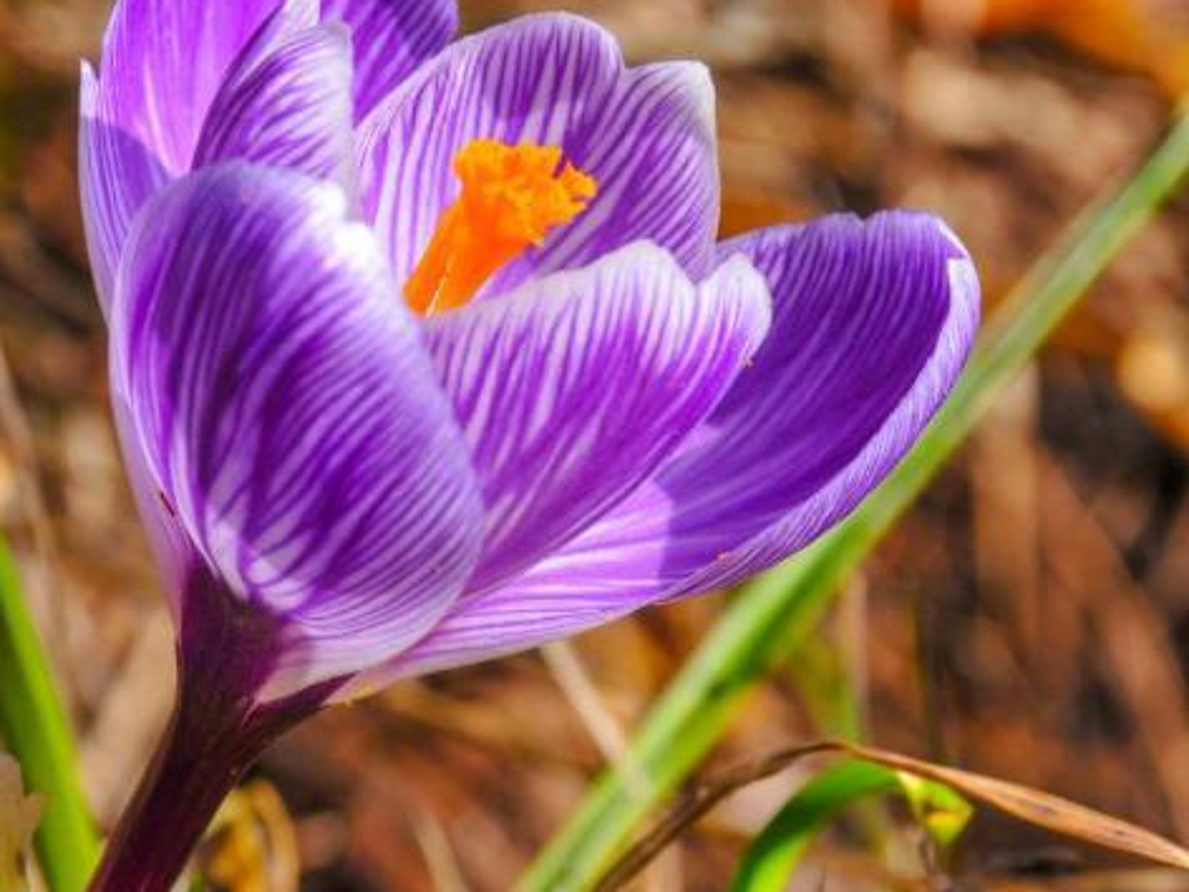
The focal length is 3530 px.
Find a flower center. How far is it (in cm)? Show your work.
Pixel: (494, 217)
Endpoints: (409, 303), (563, 147)
Size in pixels = √((563 - 409)² + (303 - 147)²) = 219 px
Physical size ≈ 1.1 cm
Depth = focal length · physical size / size in pixels = 3530 · 1.1 / 219 = 17.7 cm
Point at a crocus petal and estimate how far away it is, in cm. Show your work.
Pixel: (762, 434)
Endpoints: (379, 676), (963, 253)
Size in pixels = √((963 - 379)² + (676 - 253)²) = 721 px
Physical size ≈ 3.8 cm
Depth = focal length · physical size / size in pixels = 3530 · 3.8 / 721 = 18.6 cm
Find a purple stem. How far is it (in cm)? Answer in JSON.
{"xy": [147, 863], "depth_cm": 18.5}
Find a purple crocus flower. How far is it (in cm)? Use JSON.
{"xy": [439, 331], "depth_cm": 17.3}
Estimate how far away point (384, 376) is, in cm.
16.6
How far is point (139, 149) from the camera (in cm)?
18.6
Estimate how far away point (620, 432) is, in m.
0.174
